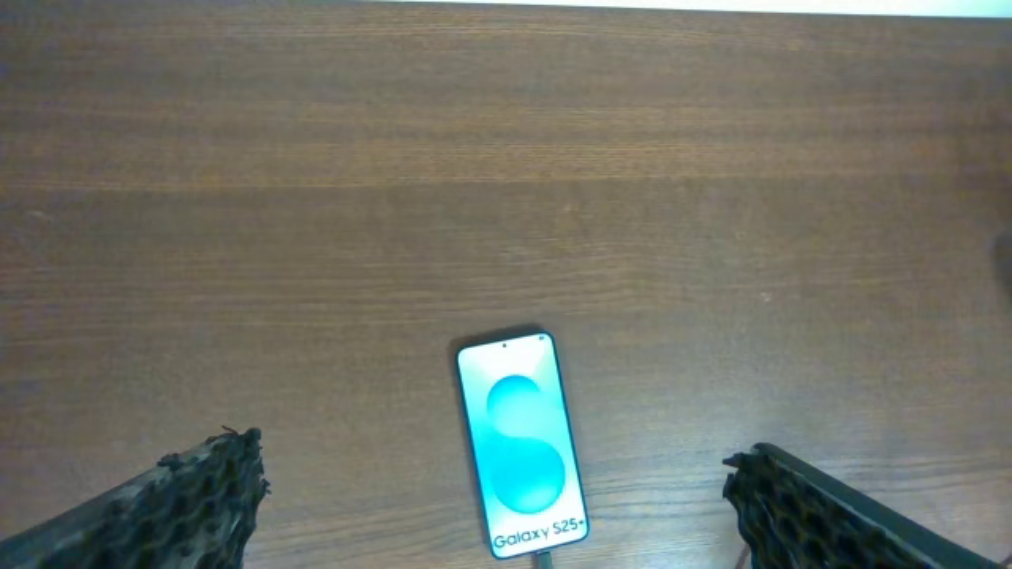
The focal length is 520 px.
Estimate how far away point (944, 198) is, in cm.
46.0
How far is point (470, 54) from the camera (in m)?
0.41
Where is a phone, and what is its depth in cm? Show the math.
Location: (508, 369)
Edge pixels: (474, 453), (572, 435)
Size in the image = √((572 - 474)² + (453 - 435)²) = 100 px
Physical size ≈ 7.4 cm
Depth = focal length · physical size / size in the image = 520 · 7.4 / 100 = 38.5 cm
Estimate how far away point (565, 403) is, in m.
0.39
